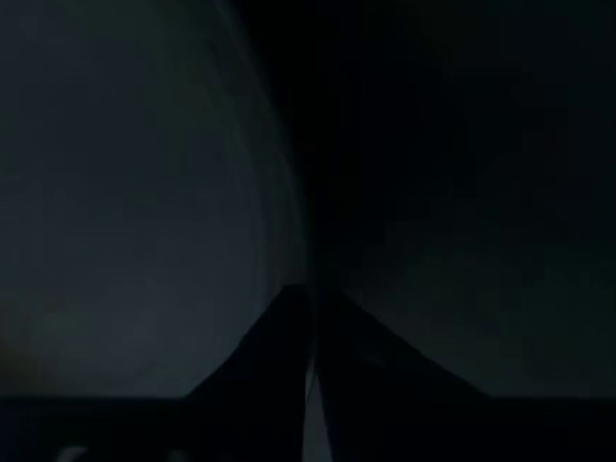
1. Is the spot at column 260, row 206 farther from the camera than the spot at column 572, row 131, or is it the other way around? Answer in a sentence.
When the spot at column 260, row 206 and the spot at column 572, row 131 are compared by camera distance, the farther is the spot at column 260, row 206.
2. Compute the depth difference, the spot at column 29, row 176 minus the spot at column 475, row 170. Answer in a sentence.
Measured from the camera, the spot at column 29, row 176 sits behind the spot at column 475, row 170 by 0.9 inches.
3. Estimate depth: the spot at column 344, row 268. Answer in a sentence.
The spot at column 344, row 268 is at a depth of 5.8 inches.
4. Depth estimate for the spot at column 504, row 186, please. Answer in a sentence.
The depth of the spot at column 504, row 186 is 4.8 inches.
5. How far apart are the spot at column 475, row 170 and the spot at column 344, row 268 in real space, point to point? Answer in a sentence.
The segment joining the spot at column 475, row 170 and the spot at column 344, row 268 has a length of 1.9 inches.
6. how far away is the spot at column 150, row 90 from the camera in this shot
Answer in a sentence.
In camera coordinates, the spot at column 150, row 90 has a depth of 5.1 inches.
